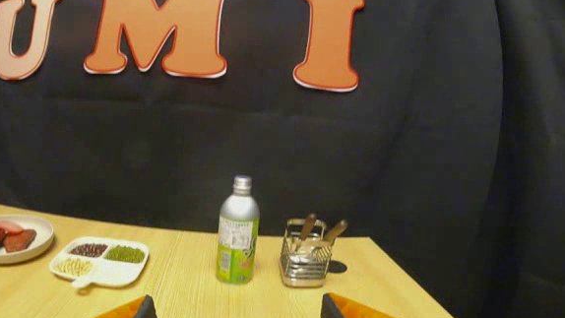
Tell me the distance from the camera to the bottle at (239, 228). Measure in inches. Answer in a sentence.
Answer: I'd say 18.3 in.
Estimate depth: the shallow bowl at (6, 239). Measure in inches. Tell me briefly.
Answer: 16.3 in from the camera.
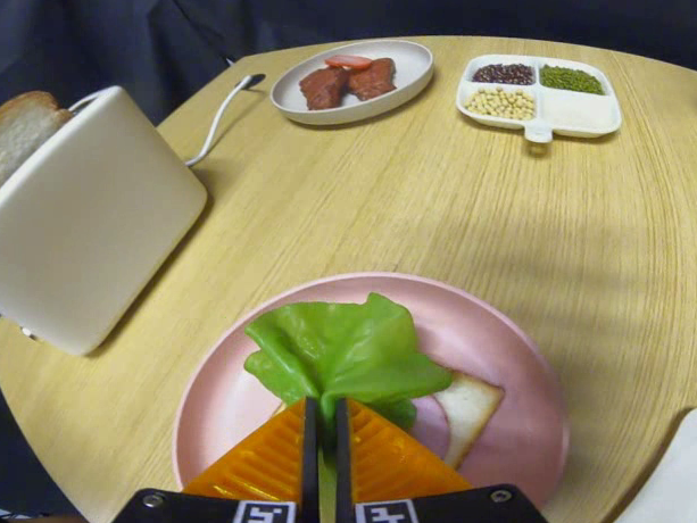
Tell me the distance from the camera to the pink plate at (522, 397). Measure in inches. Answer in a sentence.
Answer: I'd say 6.0 in.
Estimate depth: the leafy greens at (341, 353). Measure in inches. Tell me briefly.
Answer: 6.2 in from the camera.
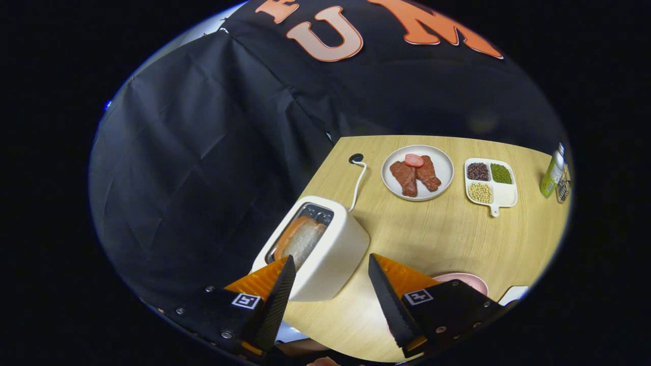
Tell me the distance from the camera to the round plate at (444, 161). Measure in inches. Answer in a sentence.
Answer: I'd say 15.0 in.
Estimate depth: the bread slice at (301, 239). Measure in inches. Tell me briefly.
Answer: 9.8 in from the camera.
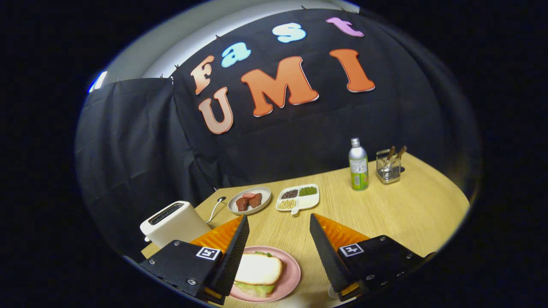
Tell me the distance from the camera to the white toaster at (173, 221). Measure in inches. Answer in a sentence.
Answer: I'd say 10.4 in.
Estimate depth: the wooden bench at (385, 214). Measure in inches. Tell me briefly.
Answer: 10.3 in from the camera.
